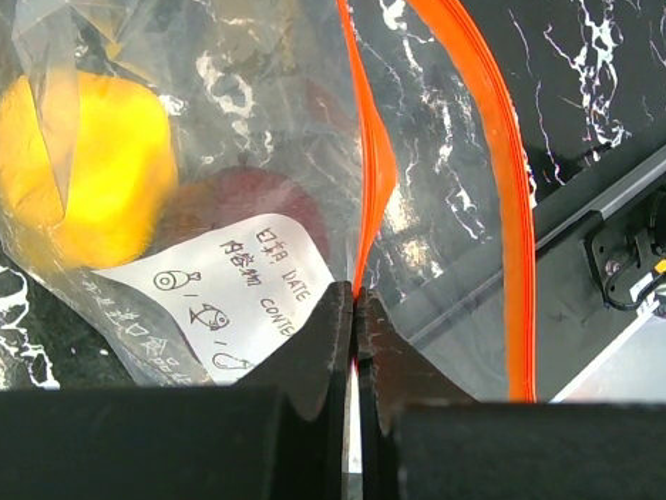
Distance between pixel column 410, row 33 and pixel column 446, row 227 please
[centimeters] 13.8 centimeters.
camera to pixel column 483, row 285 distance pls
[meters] 0.429 meters.
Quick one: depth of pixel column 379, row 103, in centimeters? 36.6 centimeters.
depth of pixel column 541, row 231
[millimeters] 454 millimeters.
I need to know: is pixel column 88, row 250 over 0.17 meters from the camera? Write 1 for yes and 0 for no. 1
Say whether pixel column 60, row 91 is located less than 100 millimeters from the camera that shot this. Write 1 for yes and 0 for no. 0
